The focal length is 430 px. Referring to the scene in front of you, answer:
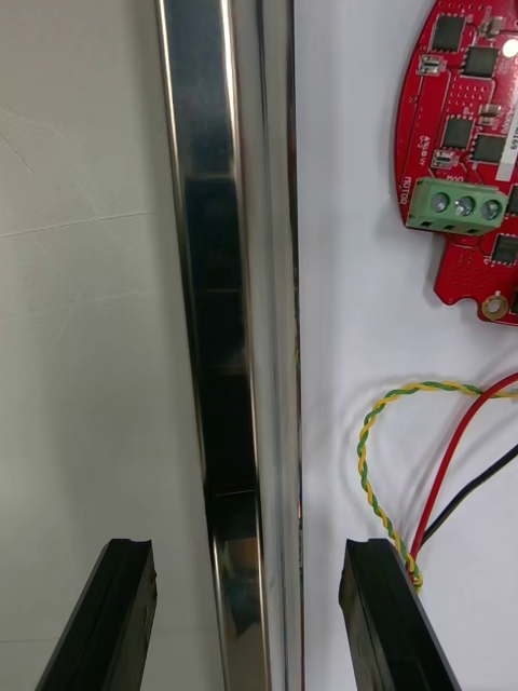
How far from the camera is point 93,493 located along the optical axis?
12.4 cm

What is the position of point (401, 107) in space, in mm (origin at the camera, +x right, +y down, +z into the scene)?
(33, -51, 91)

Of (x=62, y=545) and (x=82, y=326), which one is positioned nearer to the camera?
(x=82, y=326)

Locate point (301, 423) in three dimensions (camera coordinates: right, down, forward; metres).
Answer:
(0.014, 0.021, 0.116)

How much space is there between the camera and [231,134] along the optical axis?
65 mm

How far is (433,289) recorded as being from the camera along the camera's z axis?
0.106 metres

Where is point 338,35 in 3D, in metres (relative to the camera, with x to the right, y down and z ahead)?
(0.019, -0.065, 0.088)

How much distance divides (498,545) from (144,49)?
0.543 feet

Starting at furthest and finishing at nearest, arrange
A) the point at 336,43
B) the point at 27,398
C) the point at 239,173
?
1. the point at 27,398
2. the point at 336,43
3. the point at 239,173

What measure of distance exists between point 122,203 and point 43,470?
3.08 inches

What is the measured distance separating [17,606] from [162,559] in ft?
0.170

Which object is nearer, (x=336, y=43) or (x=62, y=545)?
(x=336, y=43)

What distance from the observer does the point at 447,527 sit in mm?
128

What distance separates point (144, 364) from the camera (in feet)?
0.367

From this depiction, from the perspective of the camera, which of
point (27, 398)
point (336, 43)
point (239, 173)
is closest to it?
point (239, 173)

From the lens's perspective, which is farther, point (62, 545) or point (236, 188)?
point (62, 545)

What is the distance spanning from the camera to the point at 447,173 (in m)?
0.094

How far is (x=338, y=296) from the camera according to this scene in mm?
106

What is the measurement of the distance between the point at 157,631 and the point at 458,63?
18.2 cm

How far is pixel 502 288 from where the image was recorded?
0.327 ft

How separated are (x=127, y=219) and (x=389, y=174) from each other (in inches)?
2.42

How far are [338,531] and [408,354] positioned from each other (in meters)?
0.058

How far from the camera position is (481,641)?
144mm
